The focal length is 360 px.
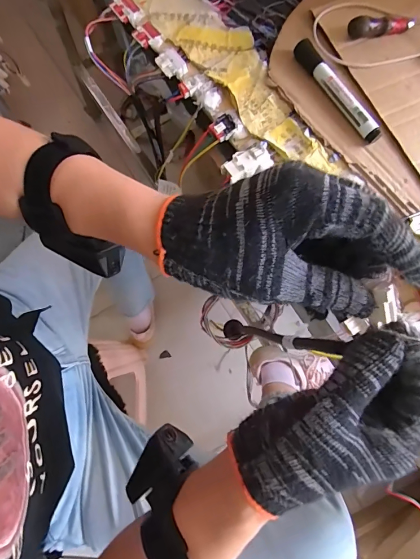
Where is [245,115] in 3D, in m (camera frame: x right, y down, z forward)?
(0.038, -0.172, 0.374)

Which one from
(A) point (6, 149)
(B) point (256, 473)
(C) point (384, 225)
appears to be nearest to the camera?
(C) point (384, 225)

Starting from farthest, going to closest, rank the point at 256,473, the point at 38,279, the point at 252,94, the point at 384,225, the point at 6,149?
the point at 38,279
the point at 252,94
the point at 6,149
the point at 256,473
the point at 384,225

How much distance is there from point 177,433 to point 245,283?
162mm

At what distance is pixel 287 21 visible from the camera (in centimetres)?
40.9

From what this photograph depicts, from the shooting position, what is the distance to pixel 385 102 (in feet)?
1.24

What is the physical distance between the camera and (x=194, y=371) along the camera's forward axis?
105.2 centimetres

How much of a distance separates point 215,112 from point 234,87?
0.04m

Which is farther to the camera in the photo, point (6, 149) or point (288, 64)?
point (288, 64)

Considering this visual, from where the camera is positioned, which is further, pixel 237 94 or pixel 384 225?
pixel 237 94

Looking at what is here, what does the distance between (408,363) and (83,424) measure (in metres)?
0.41

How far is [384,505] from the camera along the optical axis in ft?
3.09

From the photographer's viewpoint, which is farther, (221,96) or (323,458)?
(221,96)

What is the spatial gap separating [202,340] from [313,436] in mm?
894

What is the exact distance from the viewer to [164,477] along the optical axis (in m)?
0.28

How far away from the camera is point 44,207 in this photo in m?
0.24

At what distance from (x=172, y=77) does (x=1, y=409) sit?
0.36 m

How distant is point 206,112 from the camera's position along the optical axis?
1.254ft

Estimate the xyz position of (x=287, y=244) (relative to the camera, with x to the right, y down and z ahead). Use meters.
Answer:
(0.041, -0.019, 0.188)

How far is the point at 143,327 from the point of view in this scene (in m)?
0.98

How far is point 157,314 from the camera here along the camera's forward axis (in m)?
1.10

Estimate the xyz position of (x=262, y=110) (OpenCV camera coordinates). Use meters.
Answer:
(0.055, -0.178, 0.375)

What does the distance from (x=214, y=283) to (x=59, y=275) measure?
417 millimetres
